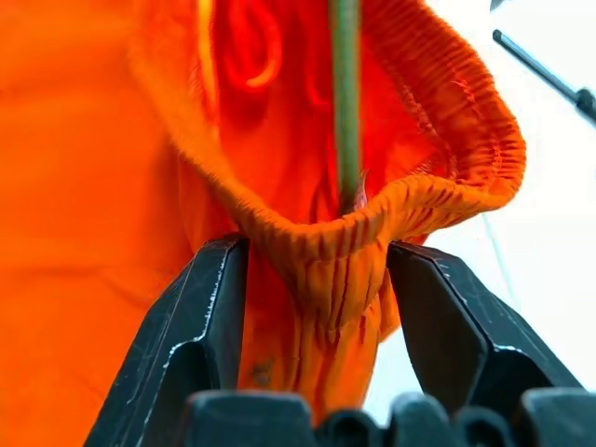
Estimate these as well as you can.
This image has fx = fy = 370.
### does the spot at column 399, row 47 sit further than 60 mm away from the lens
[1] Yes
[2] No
[1]

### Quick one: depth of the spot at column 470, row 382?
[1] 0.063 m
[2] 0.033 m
[1]

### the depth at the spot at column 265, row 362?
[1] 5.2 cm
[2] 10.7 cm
[2]

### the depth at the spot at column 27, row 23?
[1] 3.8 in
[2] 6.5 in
[2]

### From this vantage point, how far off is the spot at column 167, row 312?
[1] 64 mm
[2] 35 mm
[1]

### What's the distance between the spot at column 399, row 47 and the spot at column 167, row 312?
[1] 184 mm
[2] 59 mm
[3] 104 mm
[3]

